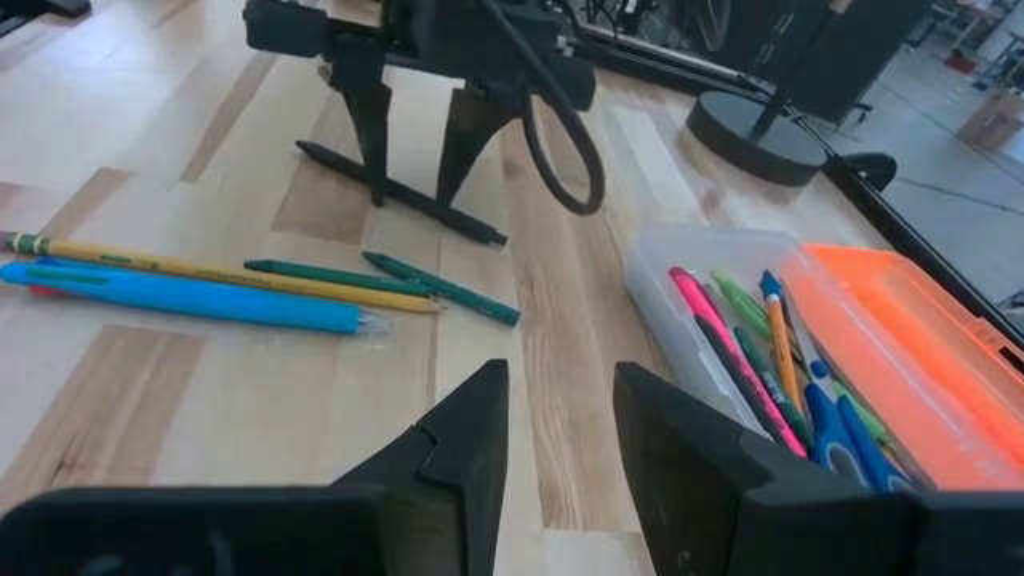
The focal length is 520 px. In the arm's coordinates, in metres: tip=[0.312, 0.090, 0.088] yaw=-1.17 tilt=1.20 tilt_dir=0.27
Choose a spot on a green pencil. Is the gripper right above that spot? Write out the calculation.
Green pencil: pixel (272, 266)
Spot straight below the gripper: (445, 565)
Offset right in the picture ≈ -0.096 m
Offset up in the picture ≈ 0.121 m
Picture right, in the arm's axes = (cos(yaw), sin(yaw)) = (cos(-1.17), sin(-1.17)) = (0.390, -0.921)
Picture up, in the arm's axes = (-sin(yaw), cos(yaw)) = (0.921, 0.390)
Move = offset right * picture right + offset up * picture up = -0.096 * (0.390, -0.921) + 0.121 * (0.921, 0.390) = (0.074, 0.136) m
Target = tip + move = (0.312, 0.090) + (0.074, 0.136) = (0.386, 0.226) m
Distance to move = sqrt(0.074^2 + 0.136^2) = 0.155 m
Lined up (within 0.02 m)? 0.155 >= 0.02, so no
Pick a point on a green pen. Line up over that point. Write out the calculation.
Green pen: pixel (407, 272)
Spot straight below the gripper: (445, 565)
Offset right in the picture ≈ -0.035 m
Offset up in the picture ≈ 0.139 m
Picture right, in the arm's axes = (cos(yaw), sin(yaw)) = (cos(-1.17), sin(-1.17)) = (0.390, -0.921)
Picture up, in the arm's axes = (-sin(yaw), cos(yaw)) = (0.921, 0.390)
Move = offset right * picture right + offset up * picture up = -0.035 * (0.390, -0.921) + 0.139 * (0.921, 0.390) = (0.114, 0.086) m
Target = tip + move = (0.312, 0.090) + (0.114, 0.086) = (0.426, 0.176) m
Distance to move = sqrt(0.114^2 + 0.086^2) = 0.143 m
Lined up before the move (within 0.02 m)? 0.143 >= 0.02, so no
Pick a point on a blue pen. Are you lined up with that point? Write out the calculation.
Blue pen: pixel (133, 288)
Spot straight below the gripper: (445, 565)
Offset right in the picture ≈ -0.139 m
Offset up in the picture ≈ 0.087 m
Picture right, in the arm's axes = (cos(yaw), sin(yaw)) = (cos(-1.17), sin(-1.17)) = (0.390, -0.921)
Picture up, in the arm's axes = (-sin(yaw), cos(yaw)) = (0.921, 0.390)
Move = offset right * picture right + offset up * picture up = -0.139 * (0.390, -0.921) + 0.087 * (0.921, 0.390) = (0.026, 0.162) m
Target = tip + move = (0.312, 0.090) + (0.026, 0.162) = (0.338, 0.252) m
Distance to move = sqrt(0.026^2 + 0.162^2) = 0.164 m
Lined up (within 0.02 m)? 0.164 >= 0.02, so no
